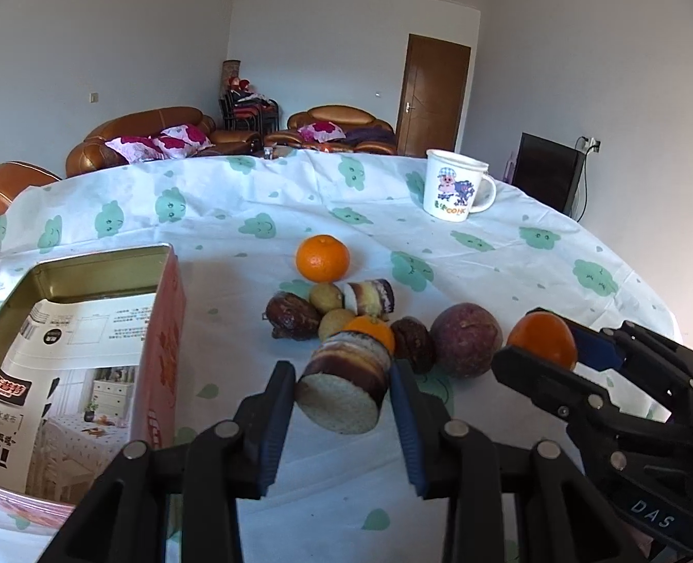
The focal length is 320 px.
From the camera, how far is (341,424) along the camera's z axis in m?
0.111

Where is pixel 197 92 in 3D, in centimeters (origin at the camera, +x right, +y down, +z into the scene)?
(-192.3, -248.7, 324.0)

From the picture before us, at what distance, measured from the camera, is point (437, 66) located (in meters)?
3.494

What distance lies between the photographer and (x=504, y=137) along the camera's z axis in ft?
8.982

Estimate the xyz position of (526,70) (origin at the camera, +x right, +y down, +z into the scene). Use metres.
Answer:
(1.688, -1.981, 2.090)

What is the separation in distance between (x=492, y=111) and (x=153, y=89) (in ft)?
12.471

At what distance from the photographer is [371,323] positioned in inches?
7.09

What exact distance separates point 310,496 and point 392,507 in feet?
0.131

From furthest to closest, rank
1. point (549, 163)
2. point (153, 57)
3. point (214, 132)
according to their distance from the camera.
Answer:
point (214, 132) > point (153, 57) > point (549, 163)

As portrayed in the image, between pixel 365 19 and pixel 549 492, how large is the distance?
191.37 inches

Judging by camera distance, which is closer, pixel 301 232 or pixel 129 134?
pixel 301 232

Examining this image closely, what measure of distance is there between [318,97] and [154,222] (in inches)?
170.19

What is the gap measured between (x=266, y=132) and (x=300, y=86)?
87.0 centimetres

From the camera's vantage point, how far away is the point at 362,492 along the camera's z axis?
127mm

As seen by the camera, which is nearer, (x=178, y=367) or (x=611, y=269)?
(x=178, y=367)

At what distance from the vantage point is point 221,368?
184mm

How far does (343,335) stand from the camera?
12.5 centimetres

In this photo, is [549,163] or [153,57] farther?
[153,57]

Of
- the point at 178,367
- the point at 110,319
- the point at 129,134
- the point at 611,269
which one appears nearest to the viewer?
the point at 178,367

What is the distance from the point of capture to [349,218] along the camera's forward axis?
41.1 centimetres

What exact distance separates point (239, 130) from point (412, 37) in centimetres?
270.7

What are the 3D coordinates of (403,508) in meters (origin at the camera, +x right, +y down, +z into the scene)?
(0.028, 0.109, 0.121)

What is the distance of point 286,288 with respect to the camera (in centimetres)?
26.6
